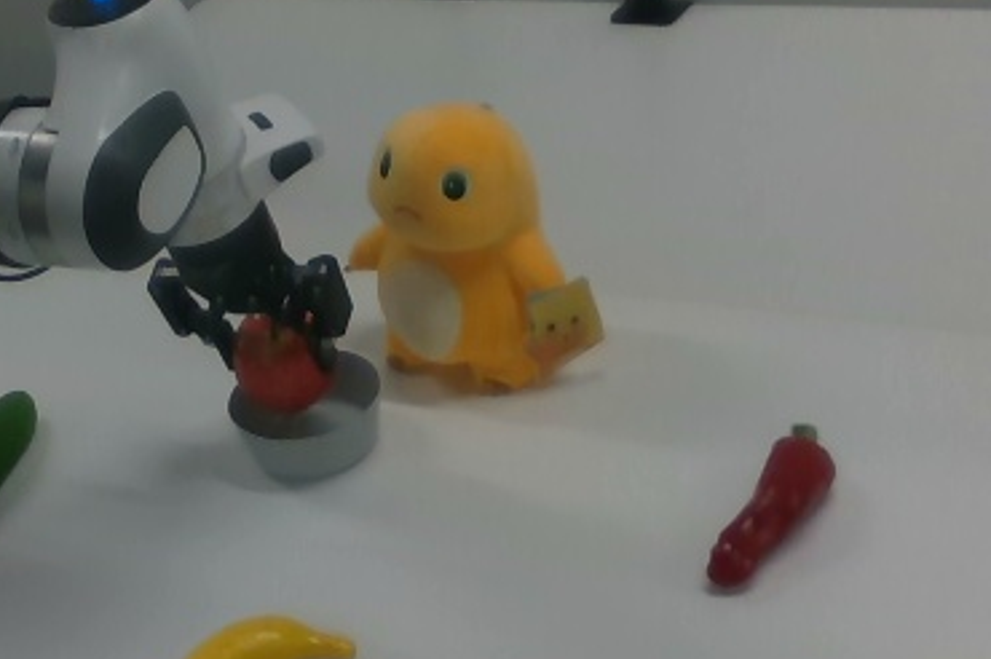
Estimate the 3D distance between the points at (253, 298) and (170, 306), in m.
0.076
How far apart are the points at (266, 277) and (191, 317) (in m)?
0.098
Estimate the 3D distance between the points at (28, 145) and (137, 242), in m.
0.084
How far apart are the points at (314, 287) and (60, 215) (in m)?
0.240
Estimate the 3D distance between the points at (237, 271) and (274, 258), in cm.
3.2
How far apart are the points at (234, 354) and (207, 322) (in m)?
0.057
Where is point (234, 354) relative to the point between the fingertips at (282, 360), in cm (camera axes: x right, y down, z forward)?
-3.6, -0.4, 0.5
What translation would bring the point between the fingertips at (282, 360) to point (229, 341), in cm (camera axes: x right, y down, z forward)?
-4.0, -1.4, -0.4
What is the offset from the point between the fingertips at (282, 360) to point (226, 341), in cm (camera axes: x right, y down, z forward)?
-4.2, -1.4, -0.8
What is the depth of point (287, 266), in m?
1.130
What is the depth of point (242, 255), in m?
1.087
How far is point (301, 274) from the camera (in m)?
1.122
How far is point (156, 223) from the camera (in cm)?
95.1
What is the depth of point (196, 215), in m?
1.044
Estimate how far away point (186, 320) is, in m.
1.191
